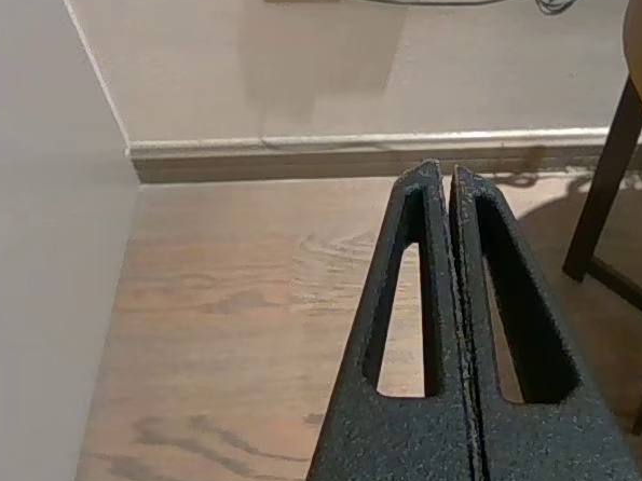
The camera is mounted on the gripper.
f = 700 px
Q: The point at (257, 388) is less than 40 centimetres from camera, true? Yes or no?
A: No
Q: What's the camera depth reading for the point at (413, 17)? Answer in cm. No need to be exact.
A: Depth: 89 centimetres.
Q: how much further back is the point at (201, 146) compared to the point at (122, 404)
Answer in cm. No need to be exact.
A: The point at (201, 146) is farther by 20 centimetres.
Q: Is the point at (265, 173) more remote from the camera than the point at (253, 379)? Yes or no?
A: Yes
